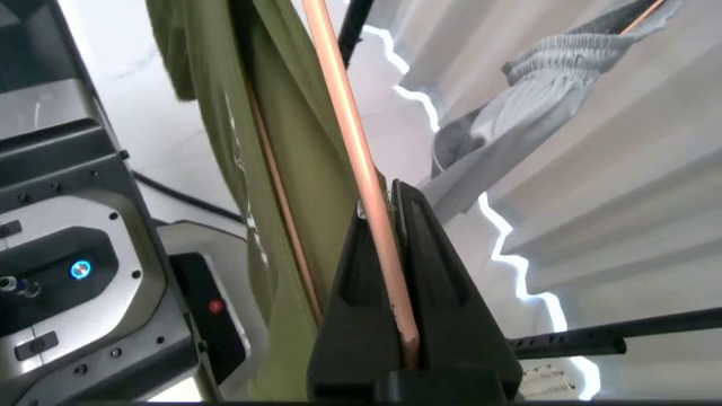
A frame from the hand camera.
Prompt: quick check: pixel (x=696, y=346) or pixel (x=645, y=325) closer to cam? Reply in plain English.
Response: When pixel (x=696, y=346) and pixel (x=645, y=325) are compared by distance to the camera, the closer is pixel (x=645, y=325).

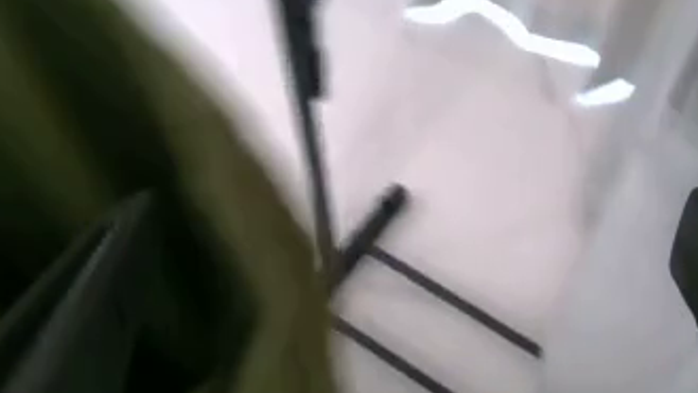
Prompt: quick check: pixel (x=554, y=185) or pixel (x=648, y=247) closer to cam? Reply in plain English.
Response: When pixel (x=554, y=185) and pixel (x=648, y=247) are compared by distance to the camera, the closer is pixel (x=648, y=247).

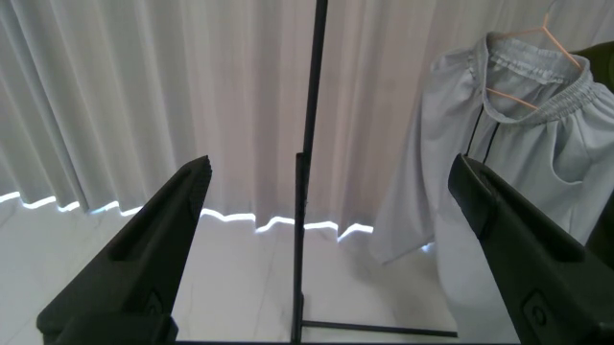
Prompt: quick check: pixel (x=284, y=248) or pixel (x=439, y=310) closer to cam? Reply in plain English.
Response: When pixel (x=284, y=248) and pixel (x=439, y=310) are compared by distance to the camera, the closer is pixel (x=439, y=310).

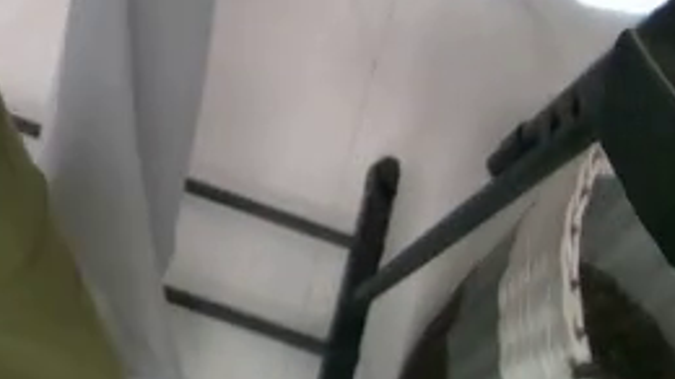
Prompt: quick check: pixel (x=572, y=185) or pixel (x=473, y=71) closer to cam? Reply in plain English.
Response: When pixel (x=572, y=185) and pixel (x=473, y=71) are compared by distance to the camera, the closer is pixel (x=572, y=185).

